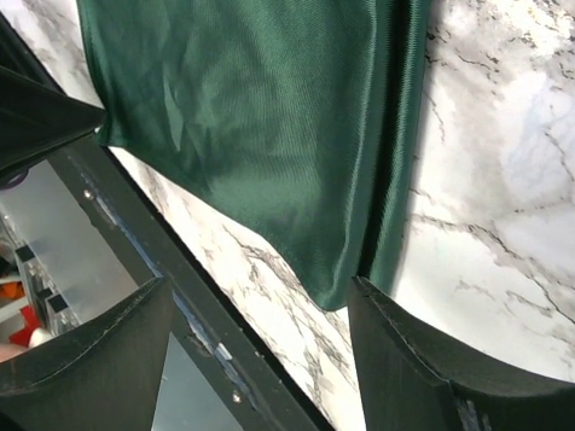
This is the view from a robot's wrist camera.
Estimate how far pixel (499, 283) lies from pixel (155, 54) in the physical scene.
21 cm

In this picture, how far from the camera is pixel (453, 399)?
6 cm

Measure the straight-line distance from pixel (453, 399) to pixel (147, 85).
27 cm

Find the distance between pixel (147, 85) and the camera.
29 cm

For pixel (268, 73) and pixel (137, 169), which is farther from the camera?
pixel (137, 169)

